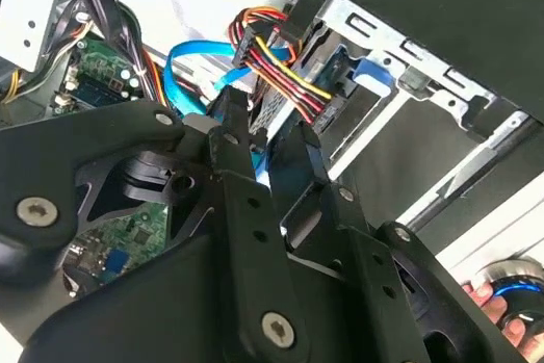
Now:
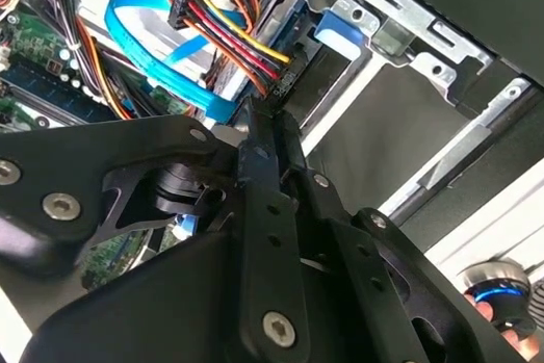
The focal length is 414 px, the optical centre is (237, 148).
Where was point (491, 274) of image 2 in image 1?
[511, 271]
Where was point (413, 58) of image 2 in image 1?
[433, 92]
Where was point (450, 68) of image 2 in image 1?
[463, 102]
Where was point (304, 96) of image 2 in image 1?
[342, 124]
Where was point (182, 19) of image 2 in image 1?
[244, 61]
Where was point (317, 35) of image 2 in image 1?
[355, 79]
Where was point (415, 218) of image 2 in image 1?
[434, 222]
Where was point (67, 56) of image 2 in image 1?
[127, 76]
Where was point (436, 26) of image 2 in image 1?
[450, 73]
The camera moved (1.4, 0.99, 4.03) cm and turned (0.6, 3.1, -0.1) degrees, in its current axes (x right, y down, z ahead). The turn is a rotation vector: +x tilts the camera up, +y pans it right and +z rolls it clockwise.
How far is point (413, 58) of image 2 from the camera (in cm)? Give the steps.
Same point in image 1: (433, 92)
Lens distortion: small
With the camera's turn undone = (433, 92) rotated by (-0.6, -3.1, 0.1) degrees = (406, 98)
Disparity in y = 98 - 58 = 40 px
Pixels from centre = 98 - 148 = -50 px
Depth = (focal length * move down - pixels from centre * move ahead) / disparity = (414 * 0.99 - (-50) * 4.03) / 40 = (409.86 - (-201.5)) / 40 = 611.36 / 40 = 15.3 cm
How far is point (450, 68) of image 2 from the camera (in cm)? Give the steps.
Same point in image 1: (463, 102)
Lens distortion: small
With the camera's turn undone = (463, 102) rotated by (-0.6, -3.1, 0.1) degrees = (435, 108)
Disparity in y = 108 - 68 = 40 px
Pixels from centre = 108 - 148 = -40 px
Depth = (focal length * move down - pixels from centre * move ahead) / disparity = (414 * 0.99 - (-40) * 4.03) / 40 = (409.86 - (-161.2)) / 40 = 571.06 / 40 = 14.3 cm
